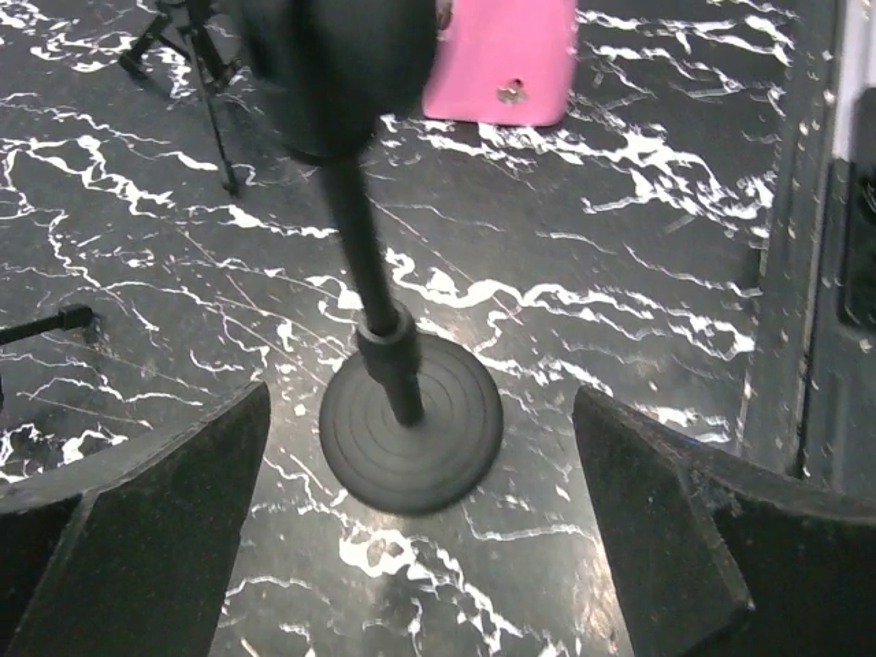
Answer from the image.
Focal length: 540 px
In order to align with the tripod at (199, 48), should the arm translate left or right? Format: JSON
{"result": "left"}
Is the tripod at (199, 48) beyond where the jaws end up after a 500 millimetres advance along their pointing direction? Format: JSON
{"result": false}
